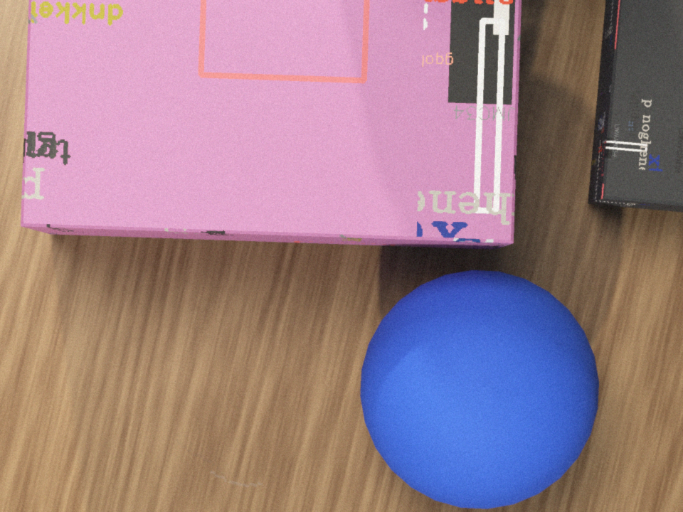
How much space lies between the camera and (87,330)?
76.5cm

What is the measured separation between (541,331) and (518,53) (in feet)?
0.249

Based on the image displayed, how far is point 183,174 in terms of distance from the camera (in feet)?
2.261

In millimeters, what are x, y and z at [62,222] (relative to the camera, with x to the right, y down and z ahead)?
(-74, -9, 689)

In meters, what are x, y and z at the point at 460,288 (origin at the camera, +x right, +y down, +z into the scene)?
(0.033, 0.009, 0.716)

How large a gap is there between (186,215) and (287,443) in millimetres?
103

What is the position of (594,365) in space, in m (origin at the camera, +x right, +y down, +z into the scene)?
(0.070, 0.030, 0.725)

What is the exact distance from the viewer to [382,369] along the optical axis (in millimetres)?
714

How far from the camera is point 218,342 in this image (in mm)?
765

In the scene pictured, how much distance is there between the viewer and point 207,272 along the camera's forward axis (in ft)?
2.511

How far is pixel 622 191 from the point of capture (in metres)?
0.728

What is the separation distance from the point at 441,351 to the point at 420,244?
0.049 metres

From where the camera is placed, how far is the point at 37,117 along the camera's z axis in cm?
68.9

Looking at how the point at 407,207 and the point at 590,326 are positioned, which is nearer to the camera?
the point at 407,207

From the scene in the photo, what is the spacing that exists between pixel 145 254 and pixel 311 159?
0.094 meters

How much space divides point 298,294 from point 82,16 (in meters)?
0.120

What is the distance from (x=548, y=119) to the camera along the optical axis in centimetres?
76.7

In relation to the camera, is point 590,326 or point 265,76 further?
point 590,326

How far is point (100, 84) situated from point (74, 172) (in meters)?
0.024

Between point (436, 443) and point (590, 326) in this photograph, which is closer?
point (436, 443)

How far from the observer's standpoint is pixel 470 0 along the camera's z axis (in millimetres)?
691
